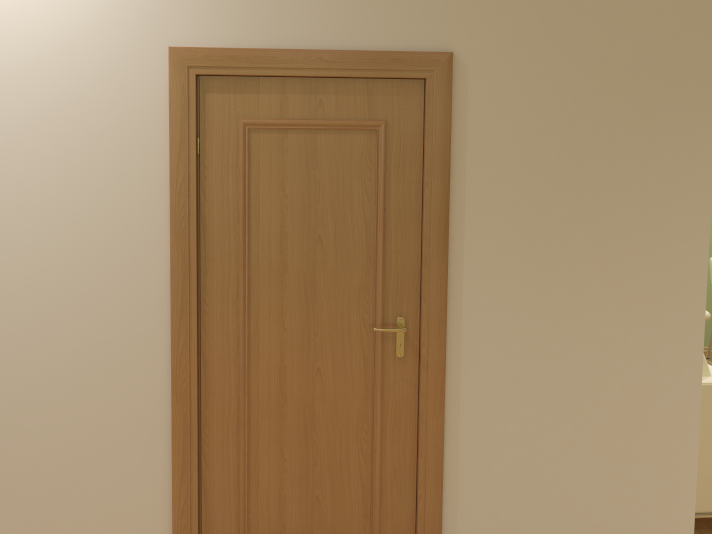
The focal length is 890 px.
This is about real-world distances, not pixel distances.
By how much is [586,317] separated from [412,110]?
1.05 metres

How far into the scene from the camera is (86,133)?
3.10 metres

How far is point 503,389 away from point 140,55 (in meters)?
1.84

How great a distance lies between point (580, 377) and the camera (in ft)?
11.5

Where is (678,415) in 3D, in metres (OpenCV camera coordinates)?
(1.27, 0.58, 3.58)

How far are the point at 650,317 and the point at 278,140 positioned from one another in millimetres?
1595

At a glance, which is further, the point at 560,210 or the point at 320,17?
the point at 560,210

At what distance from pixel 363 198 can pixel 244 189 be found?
1.45ft

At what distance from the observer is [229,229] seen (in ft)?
10.6

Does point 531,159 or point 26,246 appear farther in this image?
point 531,159

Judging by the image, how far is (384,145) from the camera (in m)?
3.27

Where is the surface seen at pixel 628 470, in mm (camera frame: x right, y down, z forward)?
(1072, 801, 3578)

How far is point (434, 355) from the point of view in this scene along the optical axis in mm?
3379

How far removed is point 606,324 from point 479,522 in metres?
0.91

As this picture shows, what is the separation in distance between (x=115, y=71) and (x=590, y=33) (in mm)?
1751

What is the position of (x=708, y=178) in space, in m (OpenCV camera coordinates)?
(1.35, -0.34, 3.47)

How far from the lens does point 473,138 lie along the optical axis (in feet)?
10.9

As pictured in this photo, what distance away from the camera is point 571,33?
3.32 meters

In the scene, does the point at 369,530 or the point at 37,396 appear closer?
the point at 37,396

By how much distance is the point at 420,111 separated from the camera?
3279mm

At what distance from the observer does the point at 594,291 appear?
3460 millimetres
